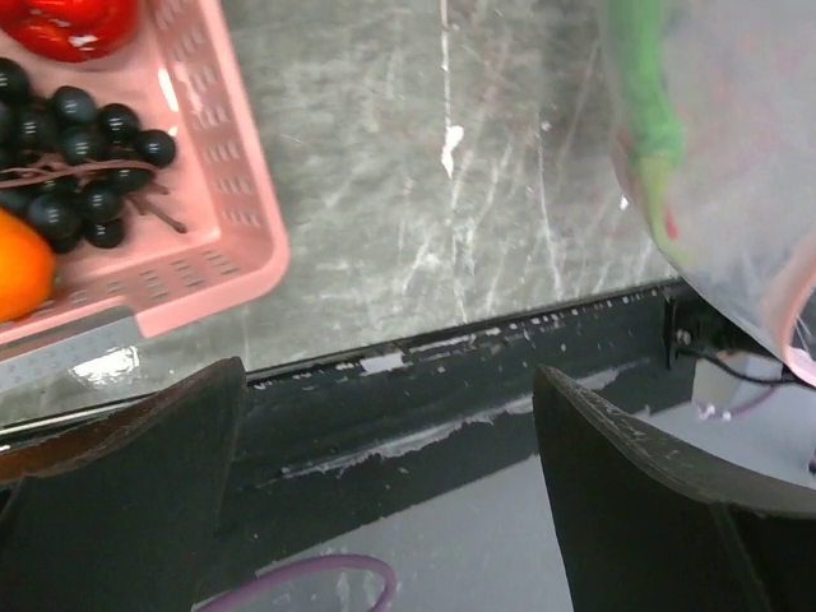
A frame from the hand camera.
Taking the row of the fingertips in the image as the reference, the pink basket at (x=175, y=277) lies above it.
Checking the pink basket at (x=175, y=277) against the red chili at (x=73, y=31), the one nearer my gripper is the pink basket.
